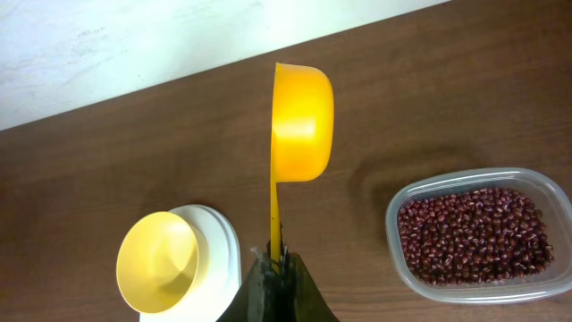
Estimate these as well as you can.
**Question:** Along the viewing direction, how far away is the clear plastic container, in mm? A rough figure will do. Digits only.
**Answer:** 255

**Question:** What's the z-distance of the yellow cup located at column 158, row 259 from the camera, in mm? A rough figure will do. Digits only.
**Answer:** 400

